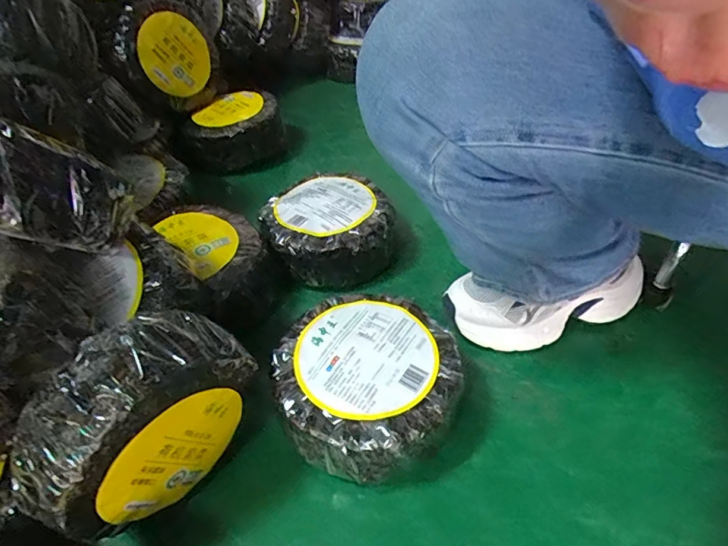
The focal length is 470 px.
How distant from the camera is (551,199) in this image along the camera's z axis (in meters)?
0.38

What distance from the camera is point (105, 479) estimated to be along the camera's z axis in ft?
1.23

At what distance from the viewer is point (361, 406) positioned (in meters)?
0.46

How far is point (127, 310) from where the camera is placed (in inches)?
19.04

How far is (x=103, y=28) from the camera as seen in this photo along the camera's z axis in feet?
2.66

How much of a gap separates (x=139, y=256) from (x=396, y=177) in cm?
56.2

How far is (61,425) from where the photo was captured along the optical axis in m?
0.35

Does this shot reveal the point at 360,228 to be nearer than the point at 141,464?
No

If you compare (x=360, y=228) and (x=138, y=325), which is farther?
(x=360, y=228)

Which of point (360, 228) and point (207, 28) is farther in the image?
point (207, 28)

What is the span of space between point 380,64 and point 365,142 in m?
0.70

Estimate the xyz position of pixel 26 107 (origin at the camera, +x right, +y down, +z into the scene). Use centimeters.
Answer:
(-40.9, -20.1, 57.4)

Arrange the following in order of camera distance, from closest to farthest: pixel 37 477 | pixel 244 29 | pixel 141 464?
pixel 37 477 → pixel 141 464 → pixel 244 29

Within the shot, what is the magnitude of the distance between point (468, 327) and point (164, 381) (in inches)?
14.54

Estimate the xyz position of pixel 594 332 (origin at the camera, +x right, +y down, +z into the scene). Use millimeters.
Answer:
(311, 80, 637)

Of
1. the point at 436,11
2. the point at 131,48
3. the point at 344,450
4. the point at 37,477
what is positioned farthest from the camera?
the point at 131,48

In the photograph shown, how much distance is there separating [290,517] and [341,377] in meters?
0.15

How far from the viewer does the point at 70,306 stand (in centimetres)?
43.4

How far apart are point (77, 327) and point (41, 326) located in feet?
0.10

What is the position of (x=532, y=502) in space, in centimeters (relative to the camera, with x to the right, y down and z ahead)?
(17.3, 23.5, 48.5)

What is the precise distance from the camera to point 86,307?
45.2 cm

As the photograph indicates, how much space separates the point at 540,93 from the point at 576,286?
0.34m

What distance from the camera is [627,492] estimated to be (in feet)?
1.60
